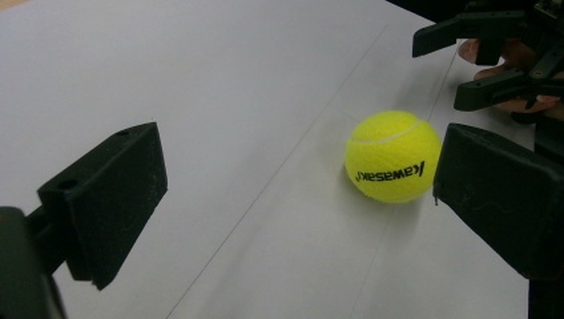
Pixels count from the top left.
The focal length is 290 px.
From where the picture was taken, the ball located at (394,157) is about 0.182 m away.
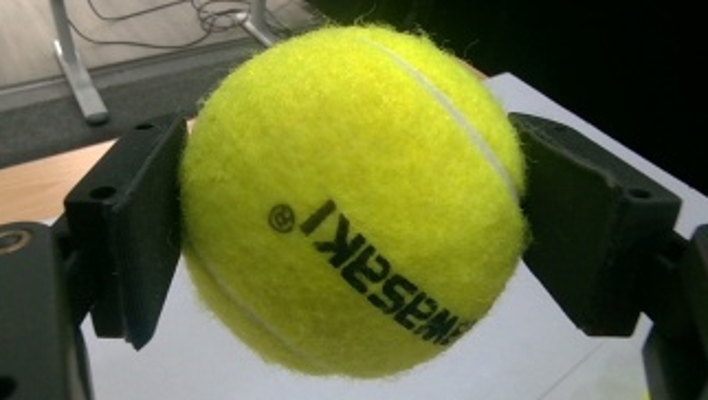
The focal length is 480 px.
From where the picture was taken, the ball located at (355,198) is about 0.077 m away.
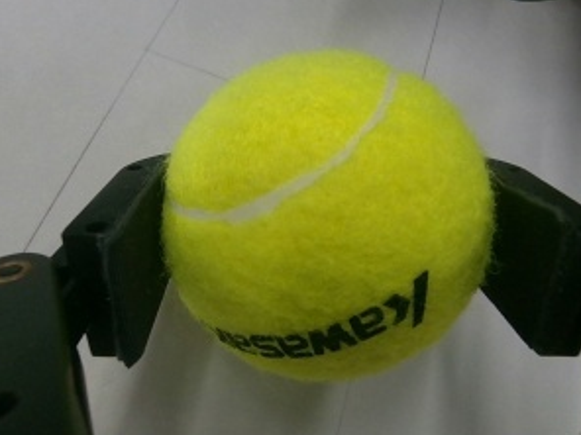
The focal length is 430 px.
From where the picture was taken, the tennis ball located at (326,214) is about 0.058 m away.
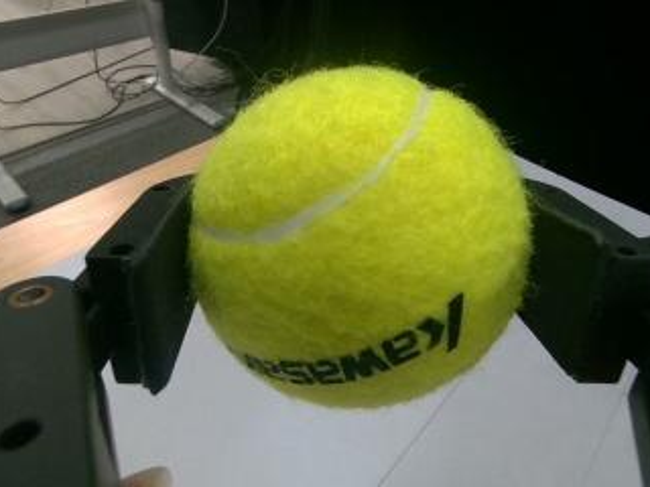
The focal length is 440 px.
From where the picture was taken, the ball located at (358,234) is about 0.073 m away.
